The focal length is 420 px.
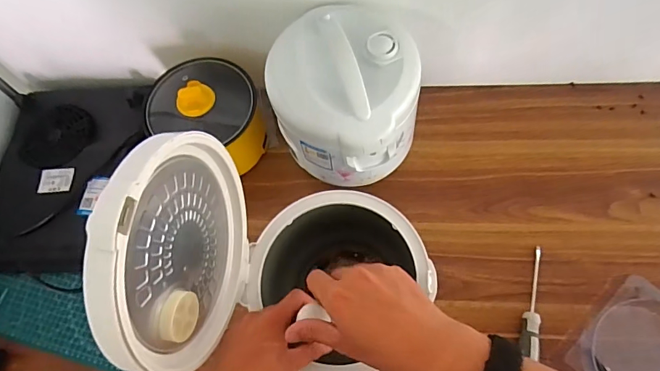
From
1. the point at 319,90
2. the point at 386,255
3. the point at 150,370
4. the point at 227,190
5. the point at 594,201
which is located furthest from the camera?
the point at 594,201

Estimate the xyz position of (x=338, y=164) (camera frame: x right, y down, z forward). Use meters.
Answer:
(0.013, -0.030, 0.589)

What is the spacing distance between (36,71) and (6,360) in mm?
494

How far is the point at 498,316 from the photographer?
58.9cm

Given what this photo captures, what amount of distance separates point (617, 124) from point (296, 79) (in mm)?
563

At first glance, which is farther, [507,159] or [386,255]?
[507,159]

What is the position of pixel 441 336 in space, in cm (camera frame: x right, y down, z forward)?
(8.0, 10.9, 30.0)

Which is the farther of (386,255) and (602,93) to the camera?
(602,93)

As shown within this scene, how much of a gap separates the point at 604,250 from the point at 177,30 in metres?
0.752

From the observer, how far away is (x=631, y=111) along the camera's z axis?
0.707m

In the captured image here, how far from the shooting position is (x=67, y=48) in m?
0.765

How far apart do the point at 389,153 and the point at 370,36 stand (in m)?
0.155

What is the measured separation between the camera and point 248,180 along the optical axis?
28.24 inches

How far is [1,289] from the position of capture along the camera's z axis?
693 mm

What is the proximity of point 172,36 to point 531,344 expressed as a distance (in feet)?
2.337

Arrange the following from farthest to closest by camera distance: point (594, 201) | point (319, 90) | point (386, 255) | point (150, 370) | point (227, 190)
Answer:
1. point (594, 201)
2. point (386, 255)
3. point (319, 90)
4. point (227, 190)
5. point (150, 370)

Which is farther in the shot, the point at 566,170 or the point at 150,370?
the point at 566,170

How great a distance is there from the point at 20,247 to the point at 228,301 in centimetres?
46.2

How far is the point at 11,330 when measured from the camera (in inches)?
26.62

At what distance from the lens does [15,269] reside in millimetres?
697

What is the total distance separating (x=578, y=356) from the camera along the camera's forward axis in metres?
0.546

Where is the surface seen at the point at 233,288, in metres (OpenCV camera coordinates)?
(-0.103, 0.110, 0.453)

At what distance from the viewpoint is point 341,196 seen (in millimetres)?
506
